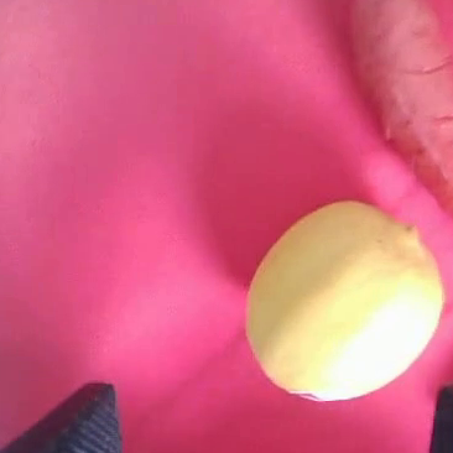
If the photo were rotated a quarter turn clockwise, would the sausage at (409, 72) end up nearer the bottom or top? Answer: Bottom
Which of the lemon or the sausage would a wiper moving downward from the image's top border reach sooner? Answer: The sausage
If the image is read out row by row starting from the top, is the lemon reached after the sausage? Answer: Yes
